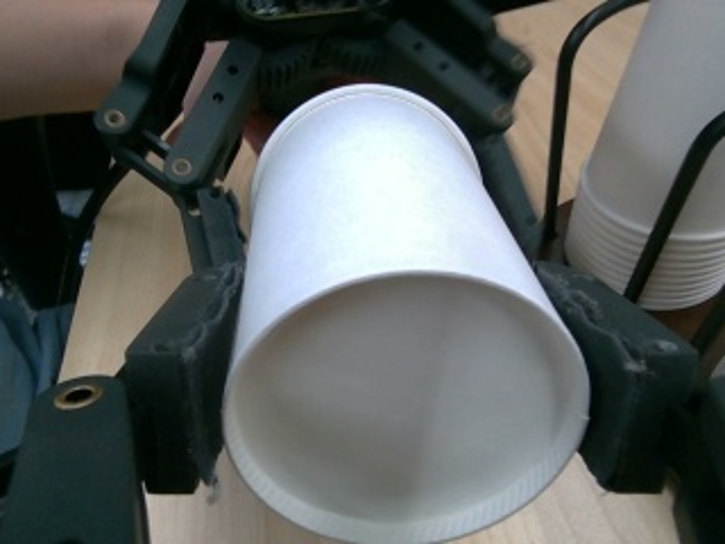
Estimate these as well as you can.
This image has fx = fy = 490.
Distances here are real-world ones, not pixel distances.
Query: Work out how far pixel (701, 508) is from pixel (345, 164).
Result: 7.1 cm.
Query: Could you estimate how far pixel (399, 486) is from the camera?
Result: 8.1 cm.
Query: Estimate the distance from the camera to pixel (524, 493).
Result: 7.9 cm.
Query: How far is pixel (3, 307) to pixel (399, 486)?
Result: 35.5 cm.
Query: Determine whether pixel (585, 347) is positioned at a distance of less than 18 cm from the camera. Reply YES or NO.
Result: YES.
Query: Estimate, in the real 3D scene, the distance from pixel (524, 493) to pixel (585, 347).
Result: 2.5 cm.
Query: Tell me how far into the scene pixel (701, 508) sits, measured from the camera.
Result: 6.4 cm.
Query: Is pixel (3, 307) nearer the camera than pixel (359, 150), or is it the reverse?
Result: Pixel (359, 150).
